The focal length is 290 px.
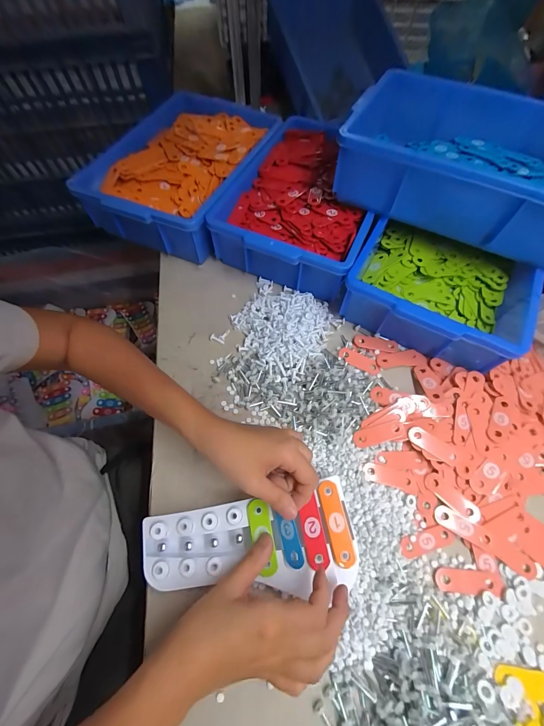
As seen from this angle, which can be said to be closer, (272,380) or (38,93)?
(272,380)

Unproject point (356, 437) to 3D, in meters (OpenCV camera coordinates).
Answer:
(0.114, 0.101, 0.391)

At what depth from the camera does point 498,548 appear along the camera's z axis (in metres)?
0.339

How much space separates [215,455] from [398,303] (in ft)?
0.975

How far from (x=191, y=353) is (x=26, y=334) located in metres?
0.198

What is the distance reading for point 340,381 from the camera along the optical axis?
416 millimetres

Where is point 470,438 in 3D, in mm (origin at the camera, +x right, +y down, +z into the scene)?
(261, 99, 379)

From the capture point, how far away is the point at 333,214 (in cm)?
47.8

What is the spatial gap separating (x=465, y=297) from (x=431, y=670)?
480mm

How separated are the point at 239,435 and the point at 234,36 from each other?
759mm

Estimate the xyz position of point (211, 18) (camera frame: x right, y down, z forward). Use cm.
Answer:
(-19.3, -109.6, 91.9)

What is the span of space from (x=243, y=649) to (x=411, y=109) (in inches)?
28.50

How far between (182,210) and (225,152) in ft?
0.476

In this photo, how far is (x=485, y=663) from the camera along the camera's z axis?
293 millimetres

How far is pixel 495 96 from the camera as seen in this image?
1.450 ft

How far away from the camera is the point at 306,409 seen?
40.3 cm

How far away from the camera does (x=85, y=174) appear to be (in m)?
0.476

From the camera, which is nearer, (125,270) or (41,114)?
(41,114)

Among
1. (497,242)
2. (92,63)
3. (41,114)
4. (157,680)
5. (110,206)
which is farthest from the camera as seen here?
(41,114)

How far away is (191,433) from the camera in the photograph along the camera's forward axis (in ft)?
0.998

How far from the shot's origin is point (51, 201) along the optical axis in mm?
912

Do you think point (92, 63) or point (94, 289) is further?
point (94, 289)

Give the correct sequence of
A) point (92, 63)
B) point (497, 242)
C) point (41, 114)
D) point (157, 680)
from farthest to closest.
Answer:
1. point (41, 114)
2. point (92, 63)
3. point (497, 242)
4. point (157, 680)
